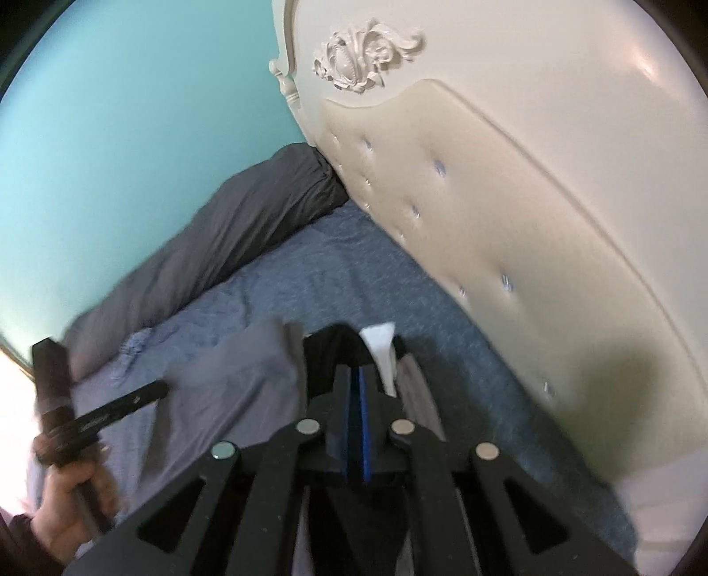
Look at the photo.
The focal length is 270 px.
Less than 3 centimeters between the lens and the surface at (405, 467)?

Nope.

Estimate, in the real 3D scene, the distance from the surface at (193, 308) to the surface at (187, 371). Use a full sentence.

A string stretched from the surface at (193, 308) to the surface at (187, 371) would measure 71 centimeters.

From the camera's point of view, is the surface at (504, 191) or the surface at (332, 463) farther away? Use a full sentence.

Out of the surface at (332, 463) and the surface at (504, 191), the one further from the camera is the surface at (504, 191).

the depth at the surface at (438, 198)? Use a full sentence.

The surface at (438, 198) lies at roughly 29 centimeters from the camera.

